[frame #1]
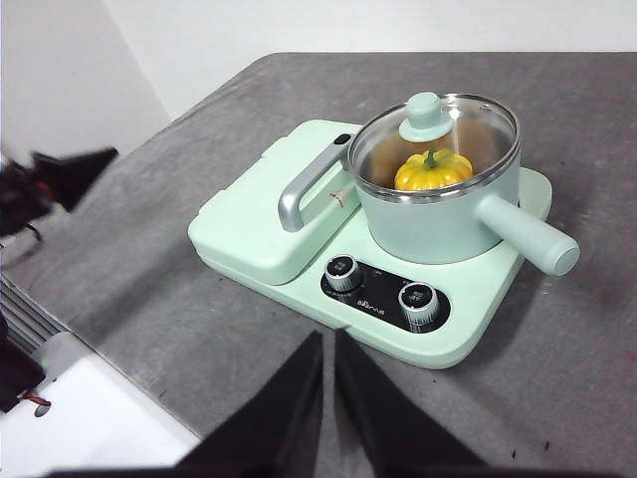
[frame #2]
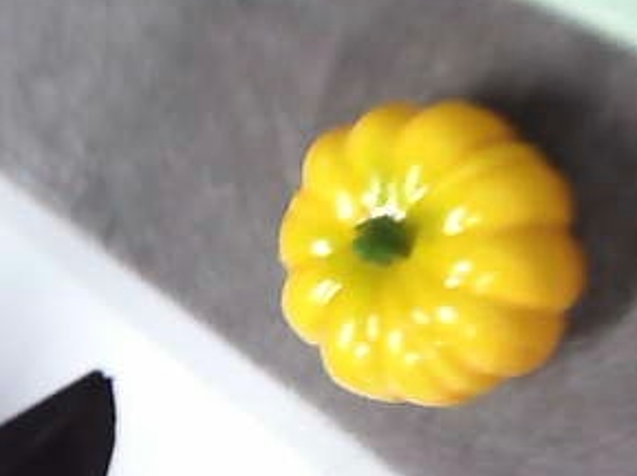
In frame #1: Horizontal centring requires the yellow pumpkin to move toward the left.
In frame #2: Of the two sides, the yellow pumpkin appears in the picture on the right.
